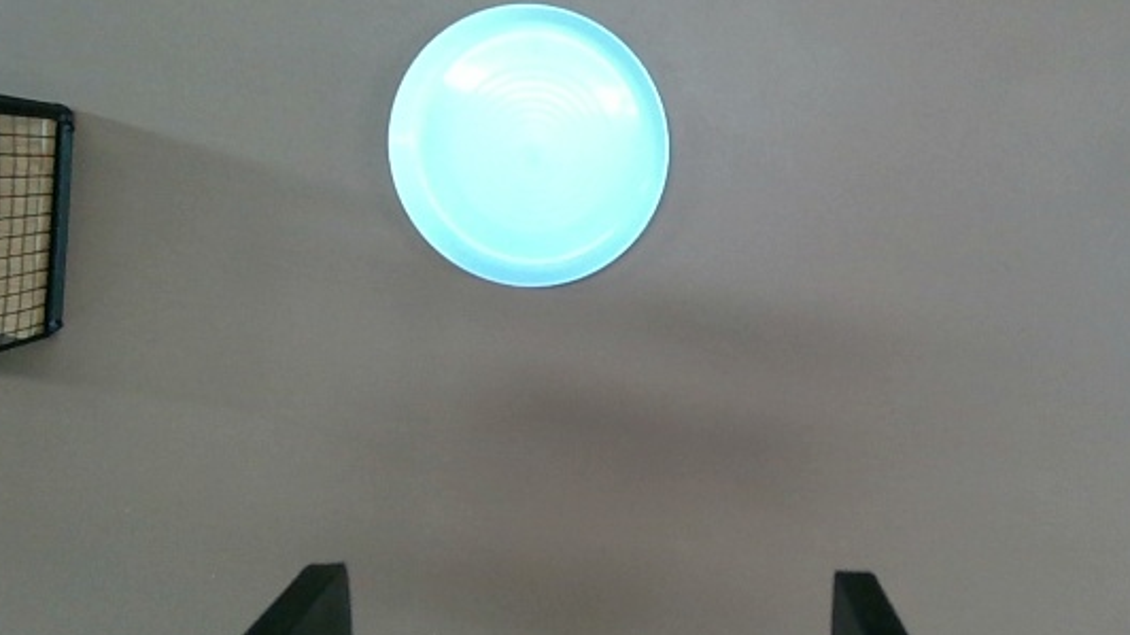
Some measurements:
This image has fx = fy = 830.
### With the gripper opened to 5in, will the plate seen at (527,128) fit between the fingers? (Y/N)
N

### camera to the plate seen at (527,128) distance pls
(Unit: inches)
21.9in

